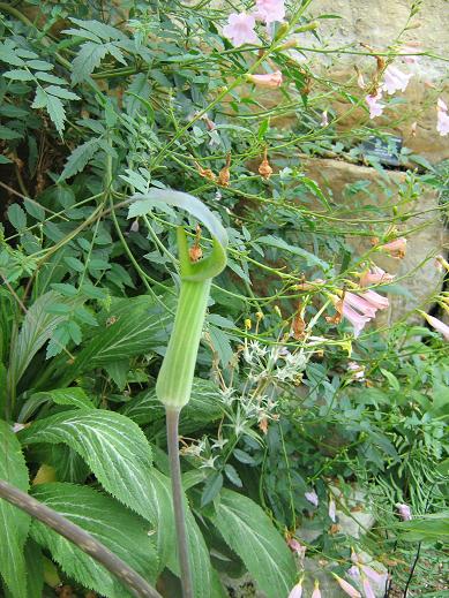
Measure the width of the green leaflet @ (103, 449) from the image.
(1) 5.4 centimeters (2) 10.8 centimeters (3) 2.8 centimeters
(1) 5.4 centimeters
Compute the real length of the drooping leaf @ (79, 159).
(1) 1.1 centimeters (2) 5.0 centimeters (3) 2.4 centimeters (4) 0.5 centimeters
(2) 5.0 centimeters
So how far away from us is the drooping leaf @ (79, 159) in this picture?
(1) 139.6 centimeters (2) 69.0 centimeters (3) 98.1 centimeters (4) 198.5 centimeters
(3) 98.1 centimeters
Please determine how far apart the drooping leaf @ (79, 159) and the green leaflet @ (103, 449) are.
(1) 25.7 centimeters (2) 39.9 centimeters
(1) 25.7 centimeters
